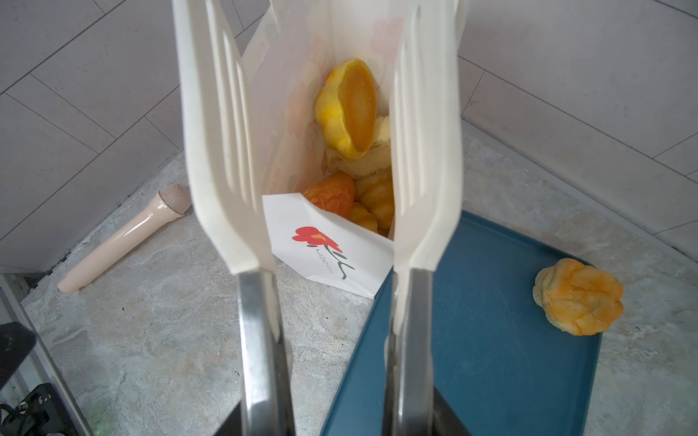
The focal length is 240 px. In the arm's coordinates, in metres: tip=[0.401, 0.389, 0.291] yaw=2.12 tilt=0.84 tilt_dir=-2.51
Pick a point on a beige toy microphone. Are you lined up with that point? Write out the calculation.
Beige toy microphone: at (171, 202)
Going straight down, the gripper lands at: (351, 347)
Gap right in the image ≈ -0.286 m
Gap up in the image ≈ 0.207 m
Image right, in the arm's axes = (cos(yaw), sin(yaw)) = (cos(2.12), sin(2.12)) = (-0.522, 0.853)
Image up, in the arm's axes = (-sin(yaw), cos(yaw)) = (-0.853, -0.522)
Move = gap right * image right + gap up * image up = -0.286 * (-0.522, 0.853) + 0.207 * (-0.853, -0.522) = (-0.027, -0.352) m
Goal = tip + move = (0.401, 0.389) + (-0.027, -0.352) = (0.374, 0.037) m
Length of the move = sqrt((-0.027)^2 + (-0.352)^2) = 0.353 m
Lined up (within 0.02 m)? 0.353 >= 0.02, so no
